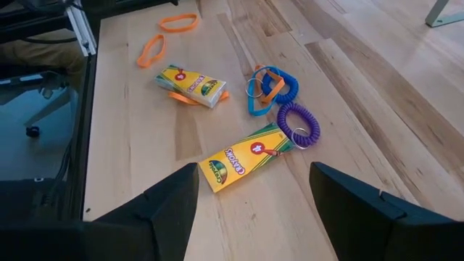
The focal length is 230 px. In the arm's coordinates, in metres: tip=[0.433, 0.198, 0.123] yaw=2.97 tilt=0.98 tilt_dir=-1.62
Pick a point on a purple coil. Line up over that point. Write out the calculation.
Purple coil: pixel (305, 141)
Going straight down, the gripper lands at: (272, 230)
Error right in the image ≈ 0.043 m
Error up in the image ≈ 0.089 m
Image right, in the arm's axes = (cos(yaw), sin(yaw)) = (cos(2.97), sin(2.97)) = (-0.985, 0.171)
Image up, in the arm's axes = (-sin(yaw), cos(yaw)) = (-0.171, -0.985)
Move = error right × image right + error up × image up = 0.043 × (-0.985, 0.171) + 0.089 × (-0.171, -0.985) = (-0.058, -0.080) m
Goal = tip + move = (0.433, 0.198) + (-0.058, -0.080) = (0.375, 0.118) m
Length of the move = √((-0.058)² + (-0.080)²) = 0.099 m
Already lined up (within 0.02 m)? 0.099 ≥ 0.02, so no
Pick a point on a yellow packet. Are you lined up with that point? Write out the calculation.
Yellow packet: pixel (233, 163)
Going straight down, the gripper lands at: (272, 230)
Error right in the image ≈ -0.035 m
Error up in the image ≈ 0.062 m
Image right, in the arm's axes = (cos(yaw), sin(yaw)) = (cos(2.97), sin(2.97)) = (-0.985, 0.171)
Image up, in the arm's axes = (-sin(yaw), cos(yaw)) = (-0.171, -0.985)
Move = error right × image right + error up × image up = -0.035 × (-0.985, 0.171) + 0.062 × (-0.171, -0.985) = (0.024, -0.067) m
Goal = tip + move = (0.433, 0.198) + (0.024, -0.067) = (0.457, 0.131) m
Length of the move = √(0.024² + (-0.067)²) = 0.071 m
Lined up (within 0.02 m)? 0.071 ≥ 0.02, so no
